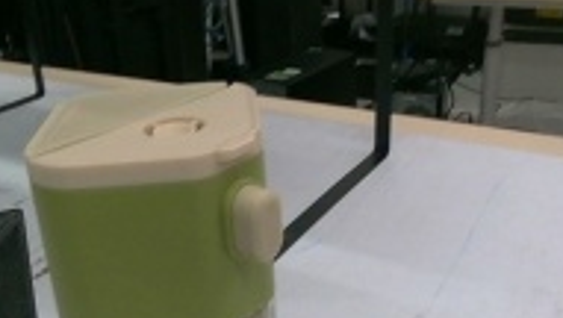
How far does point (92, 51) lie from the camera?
2.100m

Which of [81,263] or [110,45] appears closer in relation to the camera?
[81,263]

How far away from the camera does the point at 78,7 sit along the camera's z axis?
6.716ft

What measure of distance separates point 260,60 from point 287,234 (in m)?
2.306

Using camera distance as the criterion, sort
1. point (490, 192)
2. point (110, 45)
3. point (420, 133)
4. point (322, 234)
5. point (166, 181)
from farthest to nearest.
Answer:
point (110, 45)
point (420, 133)
point (490, 192)
point (322, 234)
point (166, 181)

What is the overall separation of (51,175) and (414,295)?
0.665 feet

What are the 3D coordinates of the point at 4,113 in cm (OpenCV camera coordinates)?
(-25.3, -4.1, 58.9)

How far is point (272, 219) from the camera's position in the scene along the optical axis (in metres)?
0.158

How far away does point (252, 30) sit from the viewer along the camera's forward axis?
2.591 metres

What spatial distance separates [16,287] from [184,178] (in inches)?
2.62

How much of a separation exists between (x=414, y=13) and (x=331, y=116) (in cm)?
253.3

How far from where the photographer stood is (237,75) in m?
2.576

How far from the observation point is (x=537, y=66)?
169.3 centimetres

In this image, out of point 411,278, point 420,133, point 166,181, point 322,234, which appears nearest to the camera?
point 166,181

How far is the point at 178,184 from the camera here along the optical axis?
151 mm

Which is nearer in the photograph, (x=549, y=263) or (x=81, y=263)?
(x=81, y=263)

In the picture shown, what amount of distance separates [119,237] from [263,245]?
0.035 m

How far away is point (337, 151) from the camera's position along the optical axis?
0.470 metres

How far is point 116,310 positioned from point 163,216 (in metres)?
0.030

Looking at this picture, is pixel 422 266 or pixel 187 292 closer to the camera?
pixel 187 292

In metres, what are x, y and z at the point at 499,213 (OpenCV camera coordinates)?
(0.127, 0.032, 0.372)

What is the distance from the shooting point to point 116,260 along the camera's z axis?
157 millimetres

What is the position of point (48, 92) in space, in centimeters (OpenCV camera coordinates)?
(-23.1, -6.5, 64.2)
